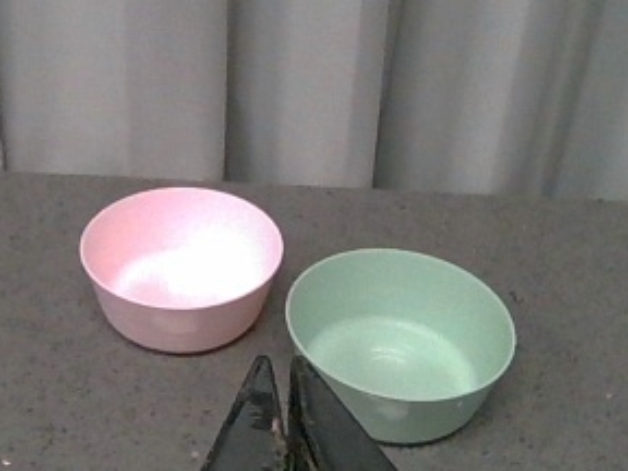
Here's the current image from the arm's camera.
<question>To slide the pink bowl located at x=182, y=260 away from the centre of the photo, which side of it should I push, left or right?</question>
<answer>Right.</answer>
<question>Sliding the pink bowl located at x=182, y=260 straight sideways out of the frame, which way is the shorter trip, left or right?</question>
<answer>Left.</answer>
